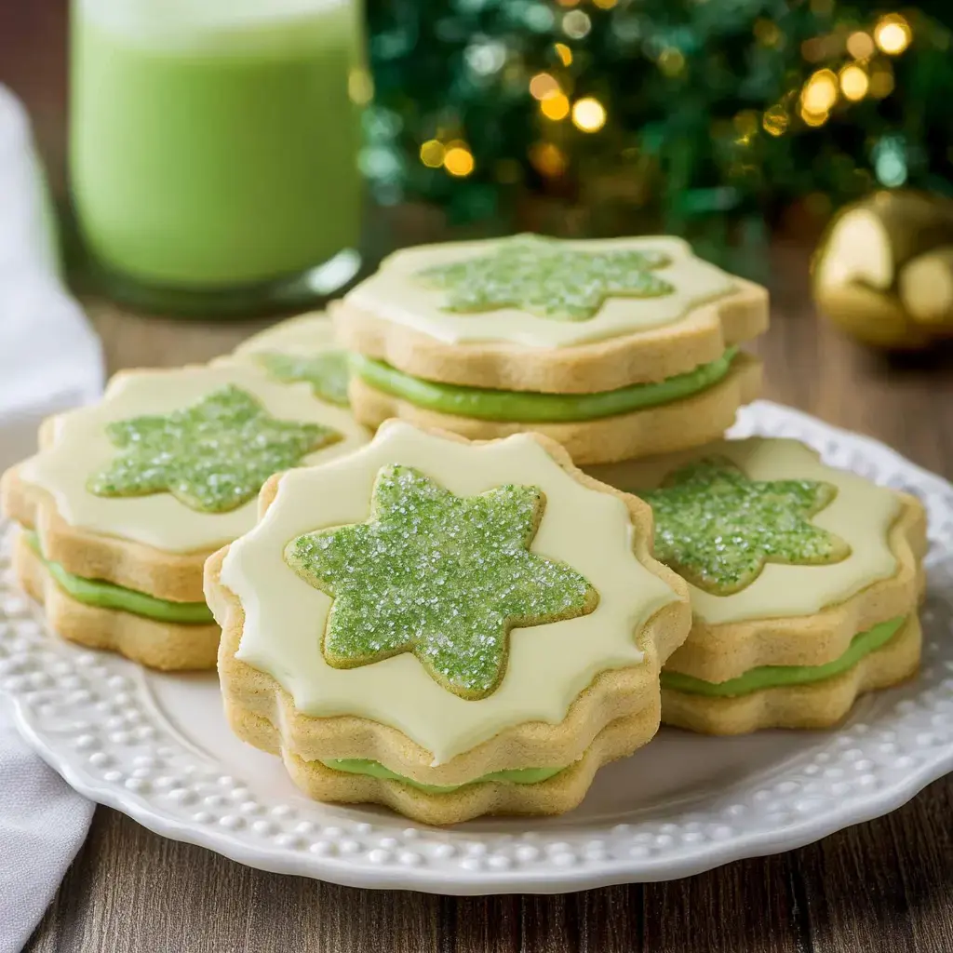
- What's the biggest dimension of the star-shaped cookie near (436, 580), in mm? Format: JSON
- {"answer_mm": 49}
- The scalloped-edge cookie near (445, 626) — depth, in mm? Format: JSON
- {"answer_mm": 350}
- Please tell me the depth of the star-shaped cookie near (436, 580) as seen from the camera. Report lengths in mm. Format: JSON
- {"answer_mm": 357}
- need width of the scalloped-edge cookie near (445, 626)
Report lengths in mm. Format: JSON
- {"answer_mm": 74}
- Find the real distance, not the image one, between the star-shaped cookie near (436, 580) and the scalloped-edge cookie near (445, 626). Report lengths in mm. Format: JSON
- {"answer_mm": 10}
